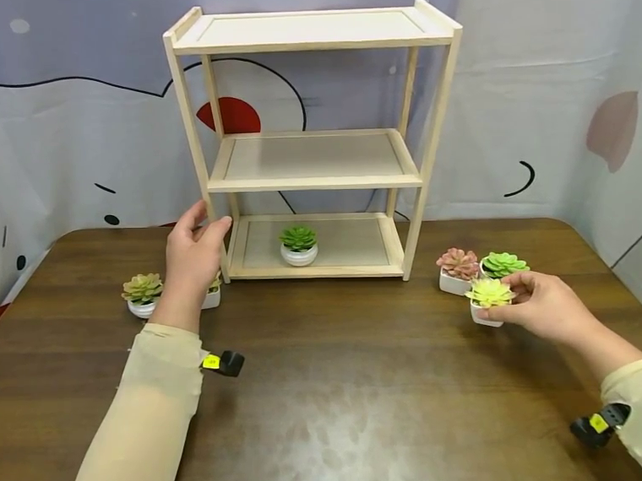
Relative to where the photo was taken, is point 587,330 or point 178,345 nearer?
point 178,345

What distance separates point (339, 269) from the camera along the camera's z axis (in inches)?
27.06

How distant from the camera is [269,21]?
0.510 m

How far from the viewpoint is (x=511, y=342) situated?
0.617 metres

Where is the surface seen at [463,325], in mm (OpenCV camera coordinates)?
(210, 140, 640)

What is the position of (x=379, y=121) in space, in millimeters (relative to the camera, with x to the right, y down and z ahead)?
(97, -220, 689)

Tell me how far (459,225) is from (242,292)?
1.522 ft

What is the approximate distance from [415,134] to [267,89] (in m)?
0.248

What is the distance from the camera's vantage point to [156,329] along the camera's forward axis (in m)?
0.433

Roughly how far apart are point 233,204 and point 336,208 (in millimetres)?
200

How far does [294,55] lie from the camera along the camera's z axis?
1.950ft

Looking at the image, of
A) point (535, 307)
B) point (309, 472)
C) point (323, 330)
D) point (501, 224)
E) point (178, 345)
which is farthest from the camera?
point (501, 224)

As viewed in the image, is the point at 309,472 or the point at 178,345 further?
the point at 309,472

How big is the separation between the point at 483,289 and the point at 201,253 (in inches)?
15.04

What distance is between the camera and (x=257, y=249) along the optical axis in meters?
0.730

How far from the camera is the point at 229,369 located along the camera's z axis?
18.24 inches

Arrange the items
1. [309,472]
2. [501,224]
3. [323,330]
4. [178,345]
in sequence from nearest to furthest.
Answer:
1. [178,345]
2. [309,472]
3. [323,330]
4. [501,224]

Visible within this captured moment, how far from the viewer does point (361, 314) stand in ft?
2.137

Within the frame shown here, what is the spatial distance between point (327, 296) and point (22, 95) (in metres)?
0.583

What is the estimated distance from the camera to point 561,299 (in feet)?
1.671

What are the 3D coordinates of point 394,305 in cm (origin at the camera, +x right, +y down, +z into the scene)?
(11.4, 11.4, 66.6)

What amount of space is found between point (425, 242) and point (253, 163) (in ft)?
1.269

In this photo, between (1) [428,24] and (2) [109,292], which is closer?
(1) [428,24]
